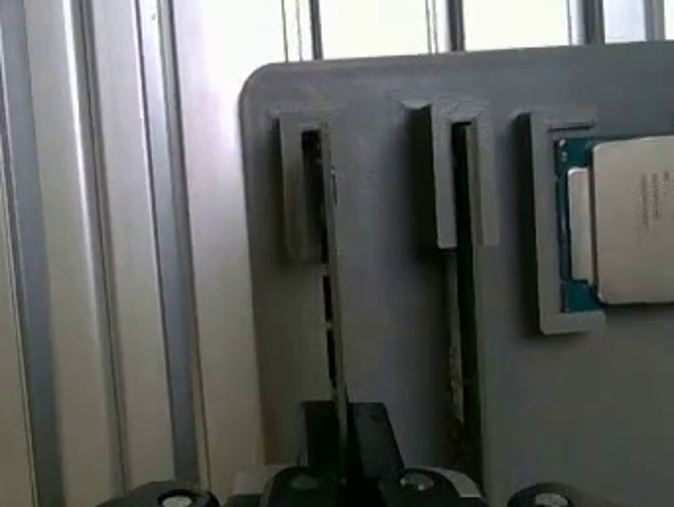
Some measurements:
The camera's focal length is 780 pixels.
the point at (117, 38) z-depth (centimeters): 20.5
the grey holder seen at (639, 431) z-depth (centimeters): 22.3
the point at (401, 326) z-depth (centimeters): 21.3
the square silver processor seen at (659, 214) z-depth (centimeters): 20.2
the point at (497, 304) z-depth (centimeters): 21.5
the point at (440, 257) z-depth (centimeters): 21.1
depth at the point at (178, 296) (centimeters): 21.3
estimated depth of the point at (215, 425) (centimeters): 21.4
